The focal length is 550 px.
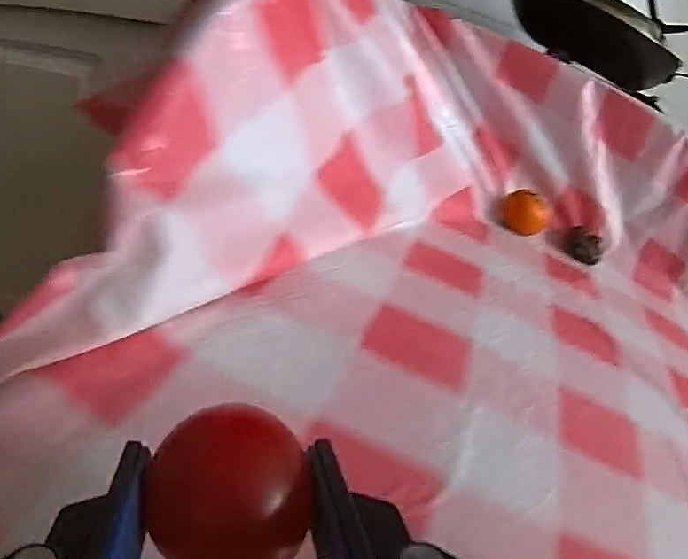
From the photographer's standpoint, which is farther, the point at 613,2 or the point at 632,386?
the point at 613,2

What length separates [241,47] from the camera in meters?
0.25

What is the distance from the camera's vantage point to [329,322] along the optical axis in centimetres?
27.4

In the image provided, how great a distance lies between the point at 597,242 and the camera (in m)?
0.50

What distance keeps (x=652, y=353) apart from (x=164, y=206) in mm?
376

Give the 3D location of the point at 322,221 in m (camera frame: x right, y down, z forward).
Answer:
(-0.012, -0.034, 0.318)

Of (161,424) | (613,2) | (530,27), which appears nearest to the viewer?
(161,424)

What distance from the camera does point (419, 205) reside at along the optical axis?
435 mm

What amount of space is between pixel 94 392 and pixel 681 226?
57.0 cm

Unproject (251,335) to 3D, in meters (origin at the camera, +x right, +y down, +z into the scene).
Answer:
(-0.042, 0.025, 0.243)

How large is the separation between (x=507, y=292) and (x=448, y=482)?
8.06 inches

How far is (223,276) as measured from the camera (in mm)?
247

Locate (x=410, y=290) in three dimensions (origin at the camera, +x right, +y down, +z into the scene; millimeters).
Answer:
(41, 6, 333)

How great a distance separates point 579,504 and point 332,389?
0.12 meters

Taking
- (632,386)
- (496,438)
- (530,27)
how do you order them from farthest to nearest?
(530,27)
(632,386)
(496,438)

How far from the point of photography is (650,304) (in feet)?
1.60

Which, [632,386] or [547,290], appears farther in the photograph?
[547,290]

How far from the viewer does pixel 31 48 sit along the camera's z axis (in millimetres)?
700

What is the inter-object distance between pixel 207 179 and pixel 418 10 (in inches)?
15.11

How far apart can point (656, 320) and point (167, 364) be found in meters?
0.44

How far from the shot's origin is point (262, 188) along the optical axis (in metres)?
0.28

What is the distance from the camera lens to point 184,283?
0.738 ft

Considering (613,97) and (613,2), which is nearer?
(613,97)
